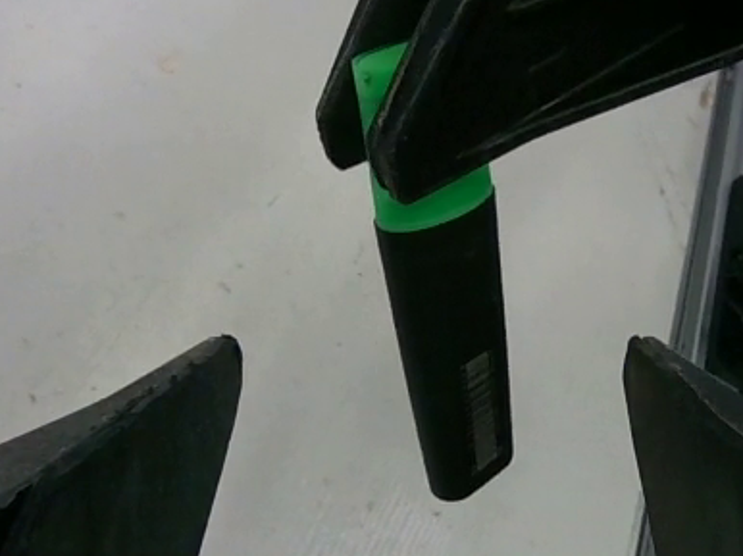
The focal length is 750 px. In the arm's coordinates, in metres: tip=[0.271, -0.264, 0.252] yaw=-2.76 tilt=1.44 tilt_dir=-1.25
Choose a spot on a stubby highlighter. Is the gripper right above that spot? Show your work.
Stubby highlighter: at (451, 310)
Going straight down, the gripper lands at: (424, 358)
Gap right in the picture ~ 0.002 m
Gap up in the picture ~ 0.008 m
Picture right, in the arm's axes = (cos(yaw), sin(yaw)) = (cos(-2.76), sin(-2.76)) = (-0.928, -0.372)
Picture up, in the arm's axes = (-sin(yaw), cos(yaw)) = (0.372, -0.928)
Move = gap right * picture right + gap up * picture up = 0.002 * (-0.928, -0.372) + 0.008 * (0.372, -0.928) = (0.001, -0.008) m
Goal = tip + move = (0.271, -0.264) + (0.001, -0.008) = (0.272, -0.272) m
Distance to move = sqrt(0.001**2 + (-0.008)**2) = 0.008 m
Lined up (within 0.02 m)? 0.008 < 0.02, so yes
